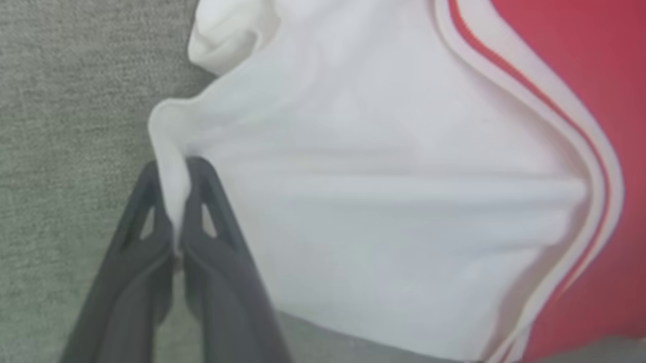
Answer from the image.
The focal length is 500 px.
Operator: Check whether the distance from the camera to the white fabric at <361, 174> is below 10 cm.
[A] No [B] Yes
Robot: A
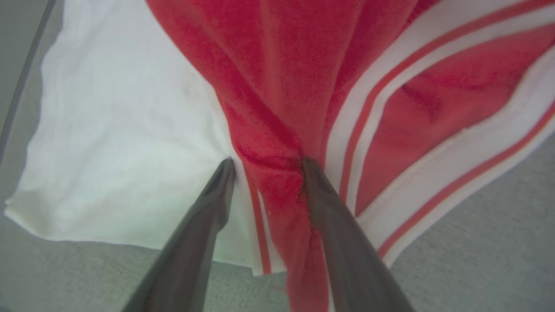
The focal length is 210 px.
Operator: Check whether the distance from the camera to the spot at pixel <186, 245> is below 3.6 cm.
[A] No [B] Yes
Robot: A
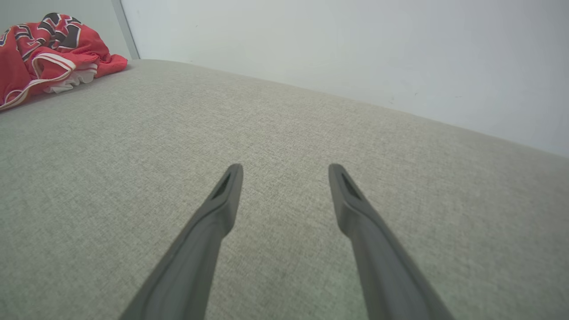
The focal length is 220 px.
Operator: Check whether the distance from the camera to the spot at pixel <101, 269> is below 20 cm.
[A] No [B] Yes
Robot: B
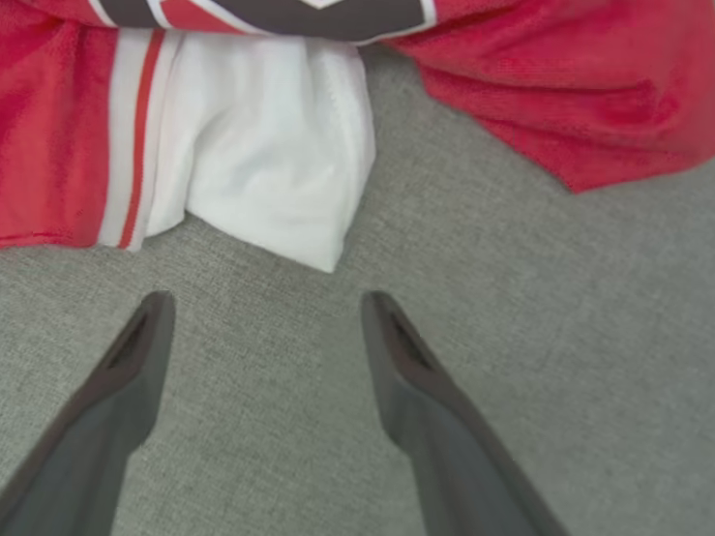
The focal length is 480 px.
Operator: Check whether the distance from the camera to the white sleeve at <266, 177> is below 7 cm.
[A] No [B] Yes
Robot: A
